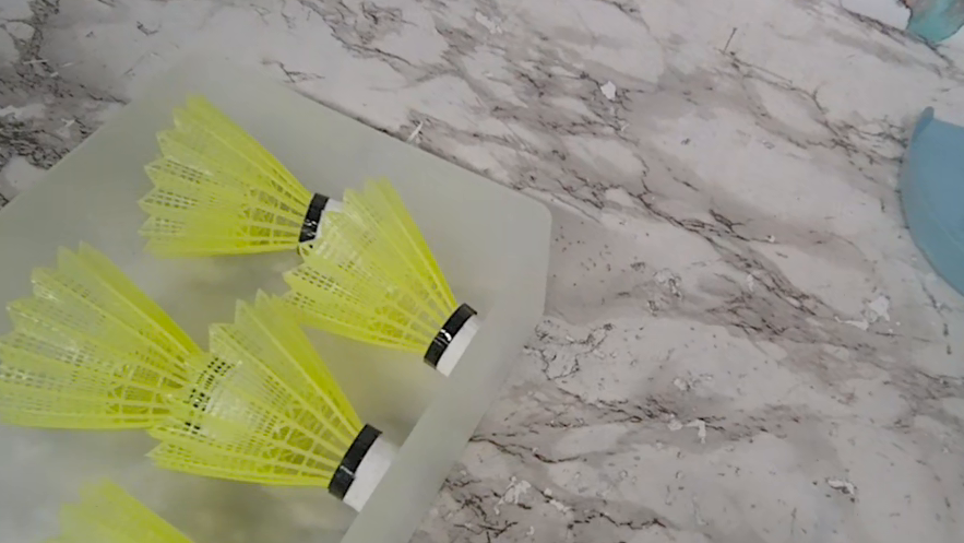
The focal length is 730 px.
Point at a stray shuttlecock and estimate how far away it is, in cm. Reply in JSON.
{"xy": [229, 202], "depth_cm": 28.0}
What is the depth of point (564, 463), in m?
0.29
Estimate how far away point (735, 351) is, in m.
0.32
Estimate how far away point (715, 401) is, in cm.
30.7
